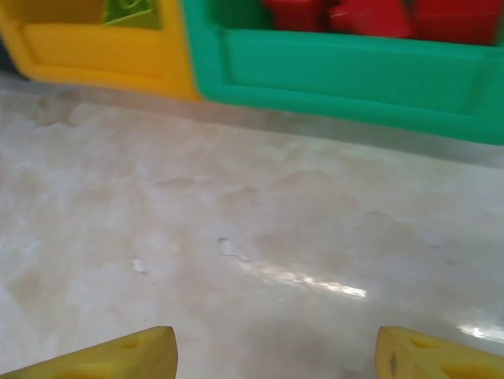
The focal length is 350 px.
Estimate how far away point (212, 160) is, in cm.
17.6
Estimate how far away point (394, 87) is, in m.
0.114
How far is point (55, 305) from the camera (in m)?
0.188
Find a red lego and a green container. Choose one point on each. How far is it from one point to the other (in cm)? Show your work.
Red lego: pixel (374, 17), depth ≈ 12.5 cm
Green container: pixel (469, 92), depth ≈ 10.6 cm
Difference across the image ≈ 4.2 cm
Depth difference = 12.5 - 10.6 = 1.9 cm
Distance = √(difference across the image² + depth difference²) = √(4.2² + 1.9²) = 4.6 cm
